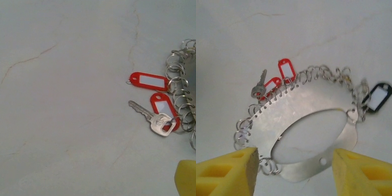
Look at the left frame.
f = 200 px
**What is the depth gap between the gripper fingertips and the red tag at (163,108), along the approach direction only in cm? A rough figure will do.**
13

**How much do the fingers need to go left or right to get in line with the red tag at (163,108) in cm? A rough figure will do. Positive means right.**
10

